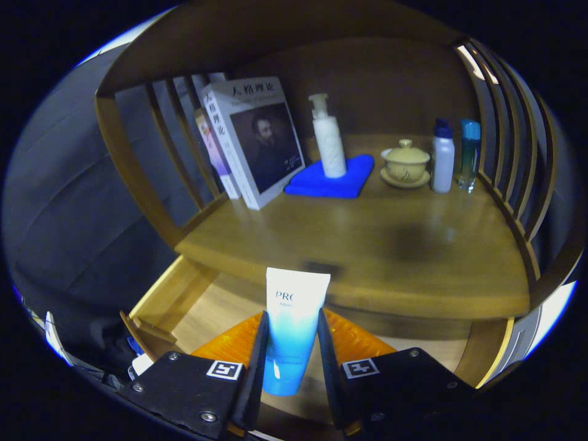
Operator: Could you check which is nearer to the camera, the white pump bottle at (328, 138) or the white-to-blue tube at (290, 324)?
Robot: The white-to-blue tube
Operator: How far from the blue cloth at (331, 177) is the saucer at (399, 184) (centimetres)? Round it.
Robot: 12 cm
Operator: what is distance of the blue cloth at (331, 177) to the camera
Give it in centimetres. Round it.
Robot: 36 cm
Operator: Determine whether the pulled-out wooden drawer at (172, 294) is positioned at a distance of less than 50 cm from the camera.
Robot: Yep
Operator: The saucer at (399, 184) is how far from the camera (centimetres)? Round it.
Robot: 30 cm
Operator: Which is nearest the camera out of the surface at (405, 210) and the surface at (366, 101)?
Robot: The surface at (405, 210)
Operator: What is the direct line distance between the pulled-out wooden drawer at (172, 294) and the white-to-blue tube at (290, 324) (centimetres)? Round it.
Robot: 28 cm
